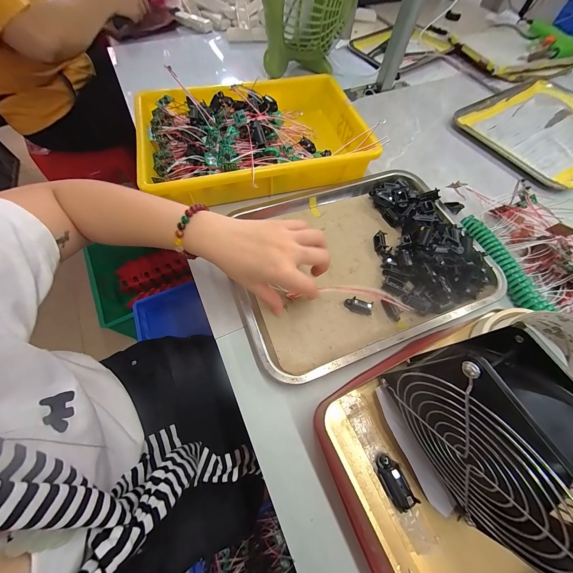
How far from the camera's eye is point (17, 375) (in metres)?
0.17

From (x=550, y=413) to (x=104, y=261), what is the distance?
1356mm

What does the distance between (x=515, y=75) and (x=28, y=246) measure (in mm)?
1016

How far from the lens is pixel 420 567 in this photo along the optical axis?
0.561ft

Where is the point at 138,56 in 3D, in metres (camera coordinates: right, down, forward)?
(-0.385, -0.600, 0.630)

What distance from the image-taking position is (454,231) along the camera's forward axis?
1.177 feet

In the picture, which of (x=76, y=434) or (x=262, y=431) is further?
(x=262, y=431)

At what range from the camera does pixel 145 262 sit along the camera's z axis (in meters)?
1.13

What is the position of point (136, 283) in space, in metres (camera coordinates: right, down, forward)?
(-0.674, -0.013, 1.083)

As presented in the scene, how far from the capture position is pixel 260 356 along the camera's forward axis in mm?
273

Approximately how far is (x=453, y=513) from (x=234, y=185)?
0.42 m

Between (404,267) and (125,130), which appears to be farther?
(125,130)

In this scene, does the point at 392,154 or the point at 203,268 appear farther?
the point at 392,154

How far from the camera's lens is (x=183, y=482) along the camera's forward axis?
28.1 centimetres

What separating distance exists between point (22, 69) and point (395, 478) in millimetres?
1055

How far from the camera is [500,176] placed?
449mm

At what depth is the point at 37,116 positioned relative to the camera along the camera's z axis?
694 millimetres

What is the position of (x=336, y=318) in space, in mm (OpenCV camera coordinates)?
(66, 42, 317)

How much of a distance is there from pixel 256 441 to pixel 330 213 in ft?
1.09

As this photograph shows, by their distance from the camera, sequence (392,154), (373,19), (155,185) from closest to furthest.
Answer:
(155,185), (392,154), (373,19)

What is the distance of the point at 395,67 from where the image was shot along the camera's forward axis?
54.3cm

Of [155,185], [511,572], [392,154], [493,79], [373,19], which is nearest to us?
[511,572]

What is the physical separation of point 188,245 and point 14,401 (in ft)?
0.57
